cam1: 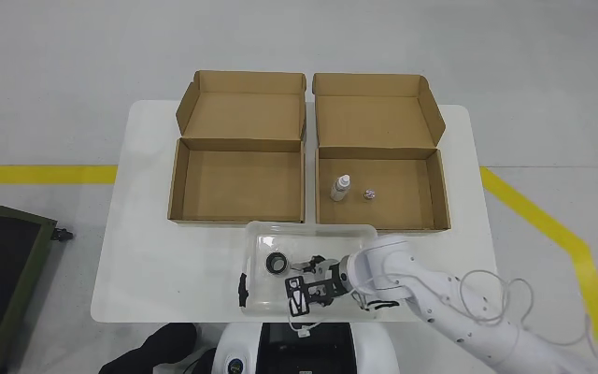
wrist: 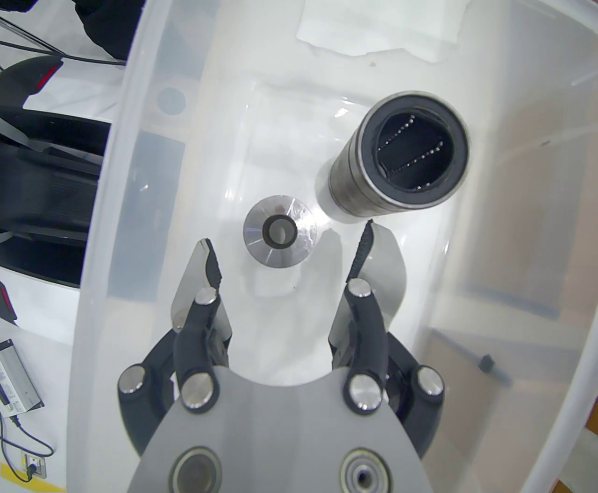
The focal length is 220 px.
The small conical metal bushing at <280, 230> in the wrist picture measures 3.7 centimeters across.
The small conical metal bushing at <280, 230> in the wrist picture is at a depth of 11.5 centimeters.
